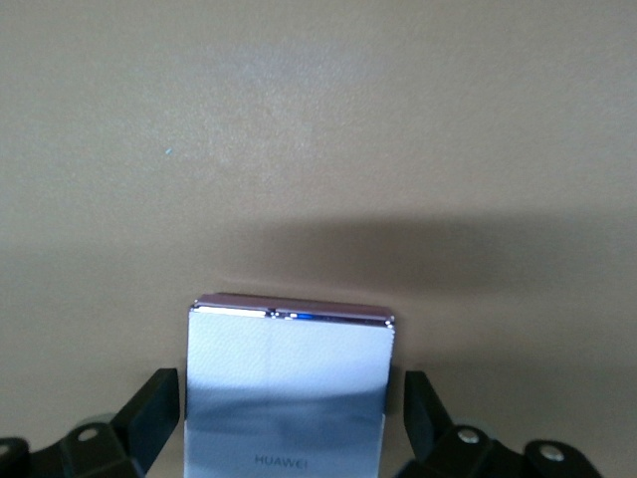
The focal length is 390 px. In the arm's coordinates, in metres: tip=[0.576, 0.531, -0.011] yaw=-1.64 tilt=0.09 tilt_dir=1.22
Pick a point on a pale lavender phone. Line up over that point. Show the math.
Pale lavender phone: pixel (289, 383)
Going straight down, the gripper lands at: (295, 380)
Gap right in the image ≈ 0.002 m
Gap up in the image ≈ 0.011 m
Image right, in the arm's axes = (cos(yaw), sin(yaw)) = (cos(-1.64), sin(-1.64)) = (-0.069, -0.998)
Image up, in the arm's axes = (-sin(yaw), cos(yaw)) = (0.998, -0.069)
Move = gap right * image right + gap up * image up = 0.002 * (-0.069, -0.998) + 0.011 * (0.998, -0.069) = (0.011, -0.003) m
Target = tip + move = (0.576, 0.531) + (0.011, -0.003) = (0.587, 0.528) m
Length of the move = sqrt(0.011^2 + (-0.003)^2) = 0.011 m
Already lined up (within 0.02 m)? 0.011 < 0.02, so yes
